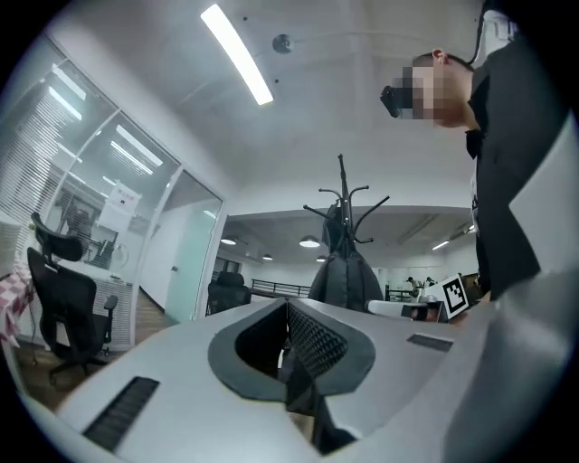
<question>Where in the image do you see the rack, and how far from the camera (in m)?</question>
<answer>column 344, row 203, 0.61 m</answer>
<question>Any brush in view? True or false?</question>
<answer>False.</answer>
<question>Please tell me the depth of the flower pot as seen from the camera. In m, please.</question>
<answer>Not in this picture.</answer>
